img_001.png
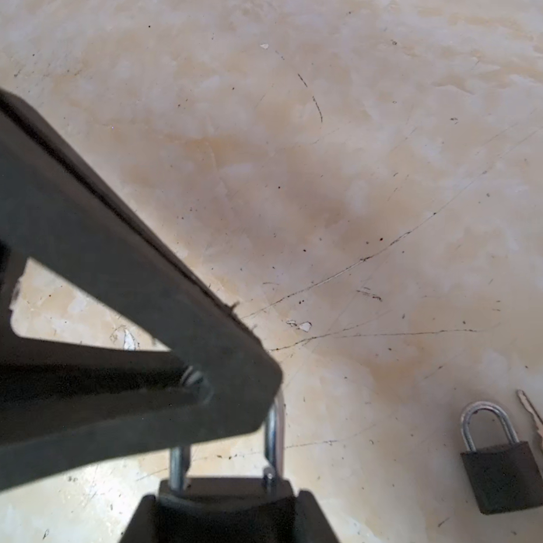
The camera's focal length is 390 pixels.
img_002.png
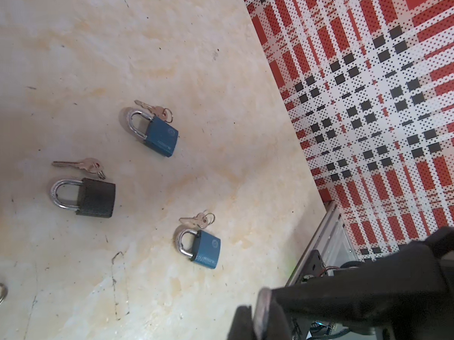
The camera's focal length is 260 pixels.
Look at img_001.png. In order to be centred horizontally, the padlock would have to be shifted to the left.
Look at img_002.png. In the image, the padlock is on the left.
